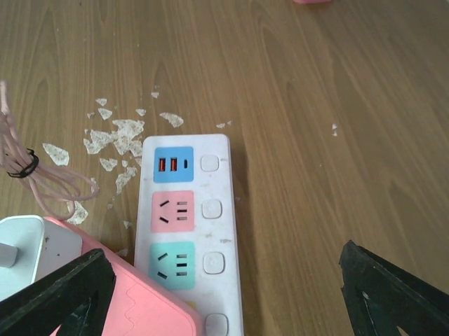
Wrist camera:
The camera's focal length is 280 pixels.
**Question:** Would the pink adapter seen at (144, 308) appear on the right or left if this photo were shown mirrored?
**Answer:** Right

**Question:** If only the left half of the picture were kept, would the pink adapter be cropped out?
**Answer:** No

